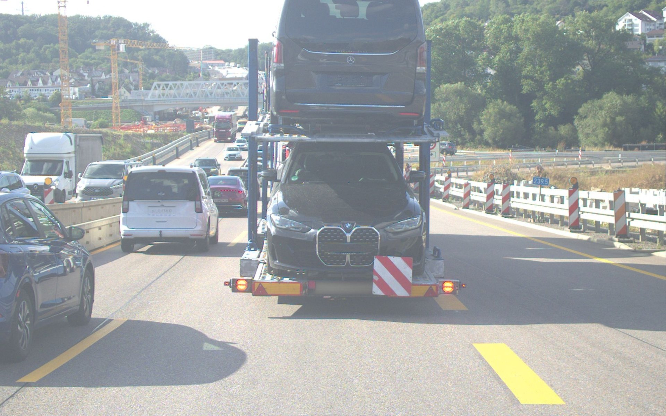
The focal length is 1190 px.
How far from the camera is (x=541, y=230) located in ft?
110

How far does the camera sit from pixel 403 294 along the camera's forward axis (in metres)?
12.9

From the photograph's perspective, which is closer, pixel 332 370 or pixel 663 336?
pixel 332 370

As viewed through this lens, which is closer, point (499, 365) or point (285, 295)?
point (499, 365)

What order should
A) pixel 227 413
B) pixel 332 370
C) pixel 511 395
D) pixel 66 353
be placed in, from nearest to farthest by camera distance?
pixel 227 413 < pixel 511 395 < pixel 332 370 < pixel 66 353

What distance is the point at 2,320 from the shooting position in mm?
9157

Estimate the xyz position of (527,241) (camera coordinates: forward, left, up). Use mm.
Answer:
(28862, -4770, -899)

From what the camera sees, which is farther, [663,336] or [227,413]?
[663,336]

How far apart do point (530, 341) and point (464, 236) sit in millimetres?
19227

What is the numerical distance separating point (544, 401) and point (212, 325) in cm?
516

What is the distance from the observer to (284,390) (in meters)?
8.78

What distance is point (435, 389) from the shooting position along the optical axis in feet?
28.6

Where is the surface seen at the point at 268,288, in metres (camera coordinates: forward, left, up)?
(13.01, 0.68, -0.92)

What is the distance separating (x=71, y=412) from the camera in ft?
26.0

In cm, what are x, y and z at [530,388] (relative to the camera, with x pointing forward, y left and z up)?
(882, -148, -136)

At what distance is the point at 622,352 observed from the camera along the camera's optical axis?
34.7 ft

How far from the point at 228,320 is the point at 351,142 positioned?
2.50 m

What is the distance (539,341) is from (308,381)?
305 centimetres

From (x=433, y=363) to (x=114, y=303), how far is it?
612 centimetres

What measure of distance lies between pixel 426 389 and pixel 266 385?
3.95 ft

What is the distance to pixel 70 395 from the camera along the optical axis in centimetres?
855

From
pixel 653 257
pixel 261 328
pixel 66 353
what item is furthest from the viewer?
pixel 653 257

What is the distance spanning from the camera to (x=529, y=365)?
9907mm
